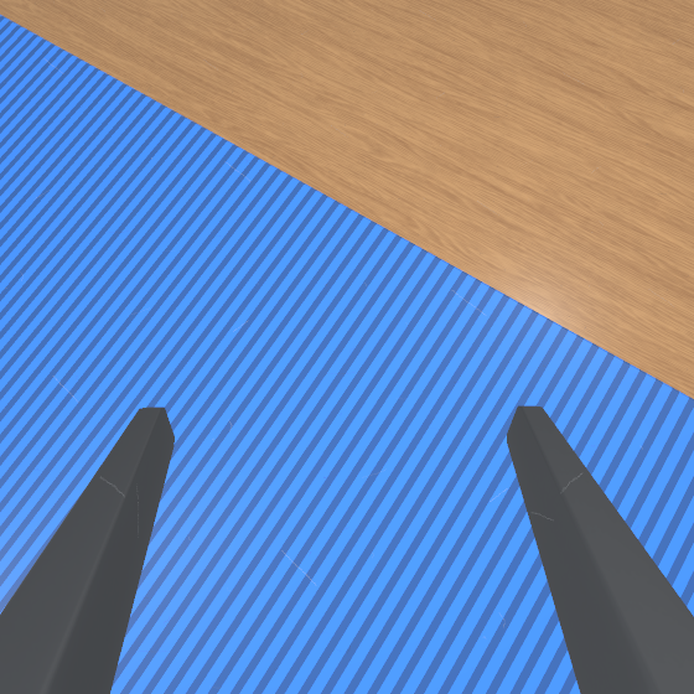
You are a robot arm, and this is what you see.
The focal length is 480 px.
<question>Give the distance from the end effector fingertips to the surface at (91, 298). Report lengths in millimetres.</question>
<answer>321 millimetres away.</answer>
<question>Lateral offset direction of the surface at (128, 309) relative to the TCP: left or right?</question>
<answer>Pretty sure it's left.</answer>
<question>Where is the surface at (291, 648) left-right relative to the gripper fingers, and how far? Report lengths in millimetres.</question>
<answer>31 millimetres left or so.</answer>
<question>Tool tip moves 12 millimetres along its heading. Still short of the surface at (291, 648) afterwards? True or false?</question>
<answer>True</answer>
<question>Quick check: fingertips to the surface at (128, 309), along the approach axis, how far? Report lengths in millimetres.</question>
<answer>219 millimetres forward.</answer>
